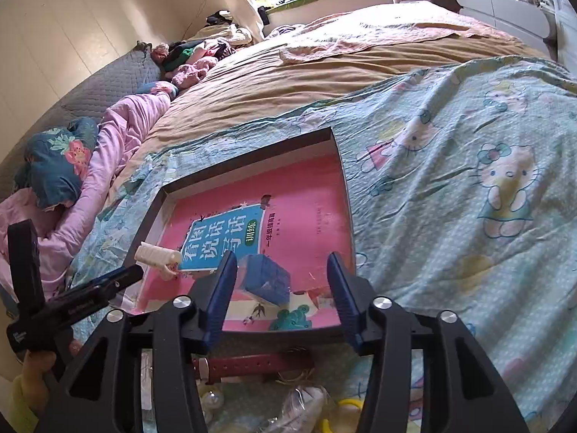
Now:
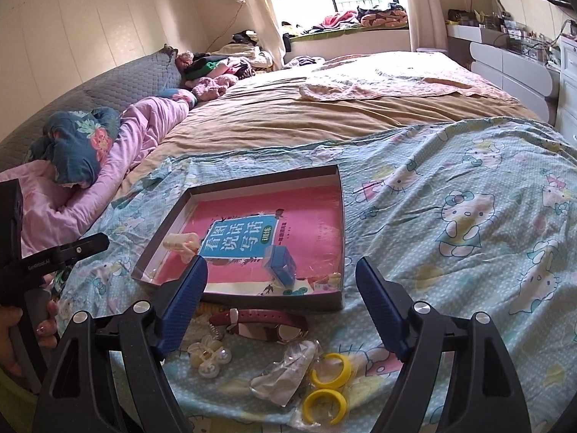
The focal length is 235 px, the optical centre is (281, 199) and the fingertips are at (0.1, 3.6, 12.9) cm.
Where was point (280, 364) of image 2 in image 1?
[277, 422]
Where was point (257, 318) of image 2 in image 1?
[235, 370]
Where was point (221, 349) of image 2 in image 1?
[210, 393]
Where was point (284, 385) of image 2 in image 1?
out of view
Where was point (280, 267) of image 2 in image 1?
[258, 286]
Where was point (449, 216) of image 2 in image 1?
[488, 180]
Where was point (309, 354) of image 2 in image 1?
[315, 407]
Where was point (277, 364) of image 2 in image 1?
[273, 421]
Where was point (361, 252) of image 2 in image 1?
[378, 244]
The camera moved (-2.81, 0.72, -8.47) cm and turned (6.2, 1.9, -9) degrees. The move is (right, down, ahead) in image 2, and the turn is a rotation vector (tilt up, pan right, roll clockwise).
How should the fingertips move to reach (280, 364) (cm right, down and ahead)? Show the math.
Match in image 1: (277, 422)
Lens distortion: too large to triangulate
Depth by eye ≈ 17.1 cm
Right of the camera ≈ -0.1 cm
Down from the camera ≈ 14.7 cm
Offset = (right, down, depth) - fingertips = (-0.1, 14.7, 17.1) - (0.1, 3.6, 12.9) = (-0.2, 11.1, 4.2) cm
Would the fingertips close on that exact spot? no
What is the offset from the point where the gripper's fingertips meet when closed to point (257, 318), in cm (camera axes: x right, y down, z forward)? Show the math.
Match in image 1: (235, 370)
Lens distortion: too large to triangulate
Depth by eye ≈ 18.7 cm
Right of the camera ≈ -2.1 cm
Down from the camera ≈ 10.5 cm
Offset = (right, down, depth) - fingertips = (-2.1, 10.5, 18.7) - (0.1, 3.6, 12.9) = (-2.2, 6.9, 5.8) cm
Would the fingertips close on that exact spot? no
